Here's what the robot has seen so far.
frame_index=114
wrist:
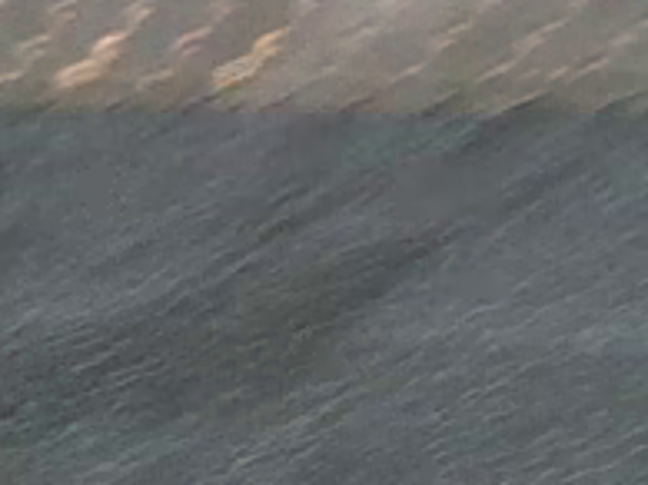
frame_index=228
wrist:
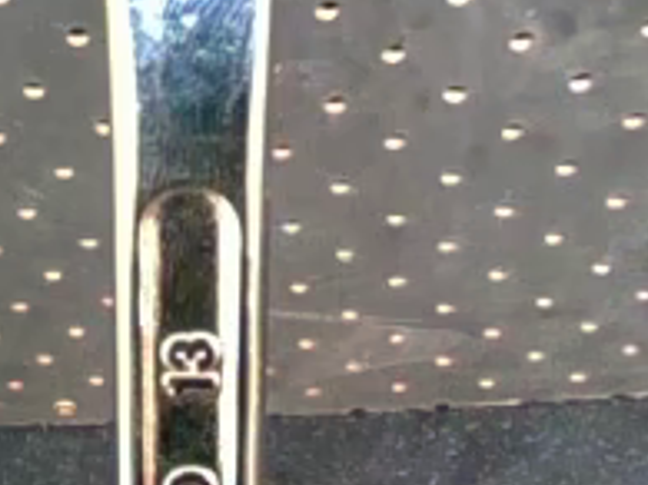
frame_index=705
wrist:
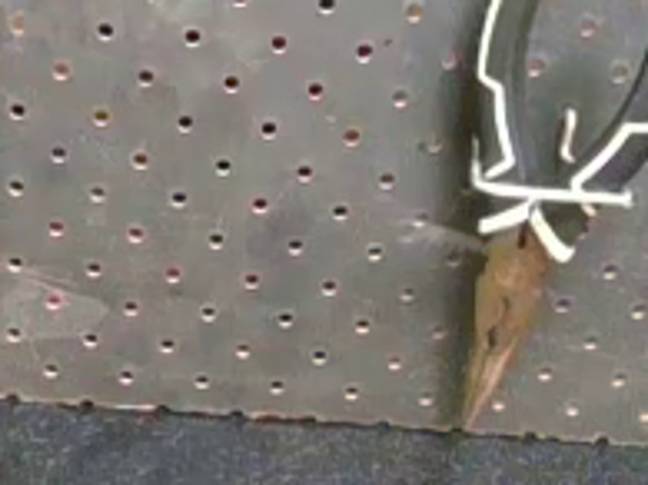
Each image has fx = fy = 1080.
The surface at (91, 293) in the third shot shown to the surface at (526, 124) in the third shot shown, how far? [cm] 14.9
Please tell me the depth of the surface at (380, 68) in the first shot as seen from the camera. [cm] 33.8
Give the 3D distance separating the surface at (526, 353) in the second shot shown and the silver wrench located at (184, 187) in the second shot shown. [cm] 25.8
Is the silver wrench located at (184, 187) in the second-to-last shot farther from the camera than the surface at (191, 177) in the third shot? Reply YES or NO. NO
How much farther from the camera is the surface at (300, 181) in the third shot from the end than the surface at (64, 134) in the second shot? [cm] 7.6
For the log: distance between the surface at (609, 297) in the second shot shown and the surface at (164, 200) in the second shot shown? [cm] 24.4
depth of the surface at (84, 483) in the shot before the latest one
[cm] 33.3
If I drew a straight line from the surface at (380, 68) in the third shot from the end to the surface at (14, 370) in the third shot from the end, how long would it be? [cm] 14.6
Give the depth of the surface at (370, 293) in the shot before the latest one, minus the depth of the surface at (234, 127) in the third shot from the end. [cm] -4.5
